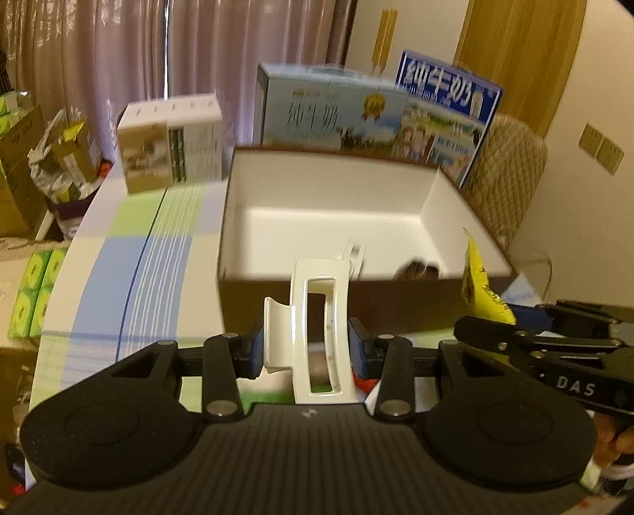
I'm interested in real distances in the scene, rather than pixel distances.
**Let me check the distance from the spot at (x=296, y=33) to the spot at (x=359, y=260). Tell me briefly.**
I get 48.4 inches.

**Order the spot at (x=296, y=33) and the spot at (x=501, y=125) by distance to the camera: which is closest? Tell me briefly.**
The spot at (x=501, y=125).

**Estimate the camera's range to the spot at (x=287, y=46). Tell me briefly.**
It's about 44.1 inches away.

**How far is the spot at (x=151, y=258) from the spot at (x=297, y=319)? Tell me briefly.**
Around 12.6 inches, point to point.

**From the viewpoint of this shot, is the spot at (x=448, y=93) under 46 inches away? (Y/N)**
Y.

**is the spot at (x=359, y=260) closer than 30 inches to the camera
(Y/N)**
Y.

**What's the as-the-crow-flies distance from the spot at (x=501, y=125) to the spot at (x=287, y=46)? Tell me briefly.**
Just about 39.0 inches.

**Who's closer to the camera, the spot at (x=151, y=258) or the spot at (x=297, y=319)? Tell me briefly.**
The closer one is the spot at (x=297, y=319).

